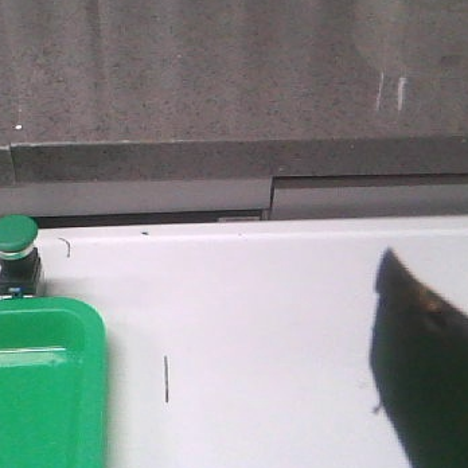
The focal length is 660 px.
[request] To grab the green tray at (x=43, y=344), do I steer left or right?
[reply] left
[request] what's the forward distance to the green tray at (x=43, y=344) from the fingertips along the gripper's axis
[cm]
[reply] 30.9 cm
